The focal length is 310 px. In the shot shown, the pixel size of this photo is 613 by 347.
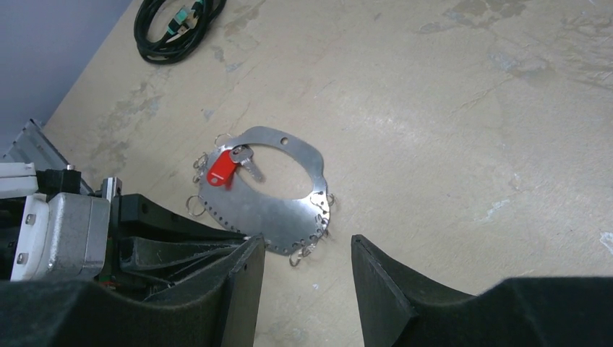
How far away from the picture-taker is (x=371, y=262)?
101 mm

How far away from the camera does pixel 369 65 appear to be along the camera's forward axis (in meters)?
0.330

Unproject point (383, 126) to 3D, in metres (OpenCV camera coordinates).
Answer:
(0.069, -0.049, 0.303)

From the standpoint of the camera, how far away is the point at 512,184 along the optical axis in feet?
0.805

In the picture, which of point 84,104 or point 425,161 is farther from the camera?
point 84,104

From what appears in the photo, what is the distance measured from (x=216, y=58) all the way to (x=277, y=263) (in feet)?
0.957

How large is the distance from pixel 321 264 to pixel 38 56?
59.6 centimetres

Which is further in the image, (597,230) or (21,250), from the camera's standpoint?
(597,230)

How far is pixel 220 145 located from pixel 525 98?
31.2cm

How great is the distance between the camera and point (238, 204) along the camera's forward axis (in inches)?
13.36

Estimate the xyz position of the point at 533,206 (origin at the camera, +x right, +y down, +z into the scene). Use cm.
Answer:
(16.8, 2.2, 23.6)

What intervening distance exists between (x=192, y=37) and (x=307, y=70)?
19.4 centimetres

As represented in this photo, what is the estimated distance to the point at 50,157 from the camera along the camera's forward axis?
0.510 m

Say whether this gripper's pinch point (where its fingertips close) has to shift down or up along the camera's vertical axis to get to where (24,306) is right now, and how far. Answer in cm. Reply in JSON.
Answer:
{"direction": "up", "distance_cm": 2.3}

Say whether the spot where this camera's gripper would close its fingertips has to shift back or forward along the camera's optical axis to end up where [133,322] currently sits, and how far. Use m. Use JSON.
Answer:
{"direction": "back", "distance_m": 0.103}

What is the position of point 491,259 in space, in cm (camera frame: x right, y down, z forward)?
(13.6, 6.2, 23.6)

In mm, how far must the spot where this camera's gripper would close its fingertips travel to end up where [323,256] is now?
146

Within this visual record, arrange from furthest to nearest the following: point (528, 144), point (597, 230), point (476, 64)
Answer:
point (476, 64)
point (528, 144)
point (597, 230)

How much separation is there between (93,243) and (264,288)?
171 mm

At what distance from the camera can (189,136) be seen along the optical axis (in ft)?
1.314

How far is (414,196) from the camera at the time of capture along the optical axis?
27.2 centimetres

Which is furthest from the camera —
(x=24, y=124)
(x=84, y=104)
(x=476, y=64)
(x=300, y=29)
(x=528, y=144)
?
(x=24, y=124)

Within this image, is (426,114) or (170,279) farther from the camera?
(426,114)

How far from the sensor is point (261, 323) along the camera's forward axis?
29.1 cm

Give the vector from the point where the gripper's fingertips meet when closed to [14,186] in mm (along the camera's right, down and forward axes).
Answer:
(-149, -31, 12)

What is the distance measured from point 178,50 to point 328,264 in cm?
36.6

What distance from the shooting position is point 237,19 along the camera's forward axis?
436 millimetres
